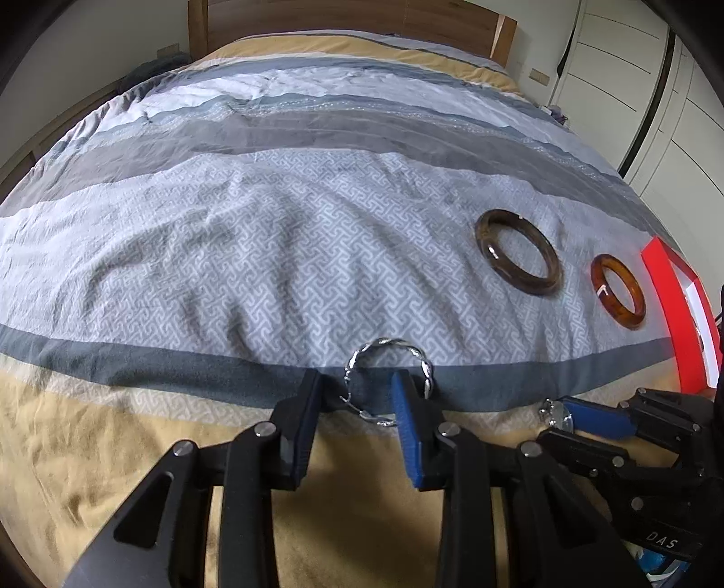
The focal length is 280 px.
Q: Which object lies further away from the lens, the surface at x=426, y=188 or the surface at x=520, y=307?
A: surface at x=426, y=188
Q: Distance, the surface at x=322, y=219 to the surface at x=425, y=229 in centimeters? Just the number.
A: 6.4
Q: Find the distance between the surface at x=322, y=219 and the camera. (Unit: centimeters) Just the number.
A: 15.8
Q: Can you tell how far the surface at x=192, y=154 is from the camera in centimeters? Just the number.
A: 20.6
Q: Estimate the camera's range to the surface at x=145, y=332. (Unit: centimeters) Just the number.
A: 10.8
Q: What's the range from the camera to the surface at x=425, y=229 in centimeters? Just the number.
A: 16.7
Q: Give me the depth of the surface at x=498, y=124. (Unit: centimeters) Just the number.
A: 38.4
